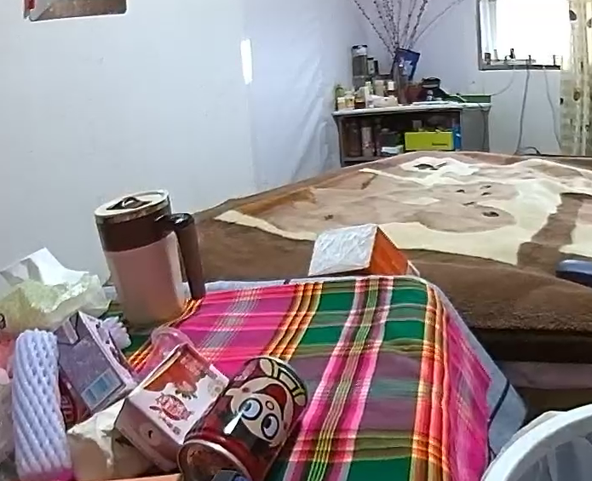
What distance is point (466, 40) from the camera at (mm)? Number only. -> 2625
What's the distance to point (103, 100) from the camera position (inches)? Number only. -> 63.7
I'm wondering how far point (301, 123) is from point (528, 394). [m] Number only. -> 2.064
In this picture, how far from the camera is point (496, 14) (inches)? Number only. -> 99.3
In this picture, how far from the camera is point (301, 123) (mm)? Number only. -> 2486
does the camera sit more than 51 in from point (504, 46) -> yes
